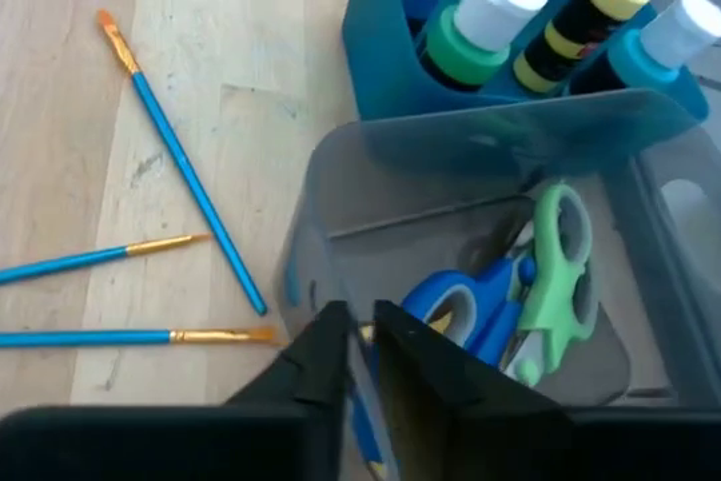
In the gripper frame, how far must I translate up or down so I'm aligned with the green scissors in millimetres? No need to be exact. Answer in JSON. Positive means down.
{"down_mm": 41}
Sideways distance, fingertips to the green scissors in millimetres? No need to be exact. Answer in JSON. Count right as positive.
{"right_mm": 93}
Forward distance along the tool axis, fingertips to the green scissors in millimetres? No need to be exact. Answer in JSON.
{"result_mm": 66}
